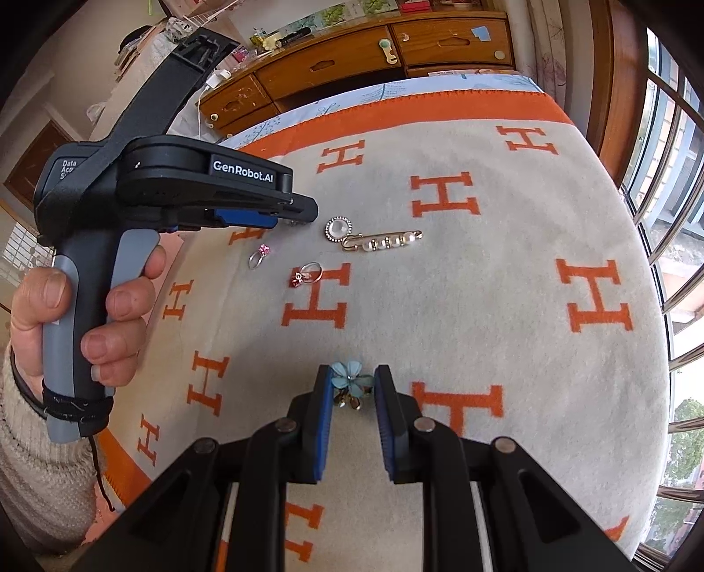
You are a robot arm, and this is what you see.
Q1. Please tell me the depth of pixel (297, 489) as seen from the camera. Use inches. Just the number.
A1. 4.8

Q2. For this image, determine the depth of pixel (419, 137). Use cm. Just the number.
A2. 20.6

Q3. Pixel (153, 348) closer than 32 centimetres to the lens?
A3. yes

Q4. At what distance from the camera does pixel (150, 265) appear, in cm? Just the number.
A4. 10.4

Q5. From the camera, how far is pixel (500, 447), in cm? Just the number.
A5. 6.4

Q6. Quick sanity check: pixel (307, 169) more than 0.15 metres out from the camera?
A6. yes

